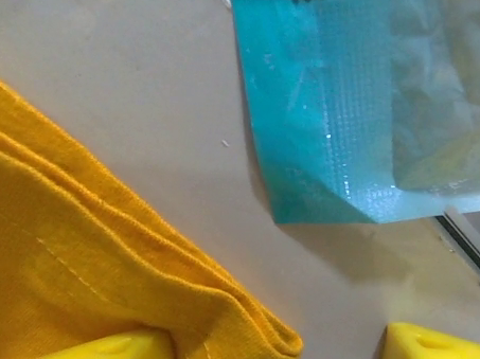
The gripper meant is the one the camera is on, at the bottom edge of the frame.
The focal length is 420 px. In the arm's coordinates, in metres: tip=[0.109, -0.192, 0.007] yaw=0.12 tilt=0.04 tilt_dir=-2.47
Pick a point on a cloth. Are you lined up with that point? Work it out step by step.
Cloth: at (49, 258)
Where the gripper would land: (270, 344)
Error right in the picture ≈ -0.038 m
Error up in the picture ≈ 0.031 m
Picture right, in the arm's axes = (cos(yaw), sin(yaw)) = (cos(0.12), sin(0.12)) = (0.993, 0.120)
Picture up, in the arm's axes = (-sin(yaw), cos(yaw)) = (-0.120, 0.993)
Move = error right × picture right + error up × picture up = -0.038 × (0.993, 0.120) + 0.031 × (-0.120, 0.993) = (-0.041, 0.026) m
Target = tip + move = (0.109, -0.192) + (-0.041, 0.026) = (0.068, -0.166) m
Length of the move = √((-0.041)² + 0.026²) = 0.049 m
Lined up (within 0.02 m)? 0.049 ≥ 0.02, so no
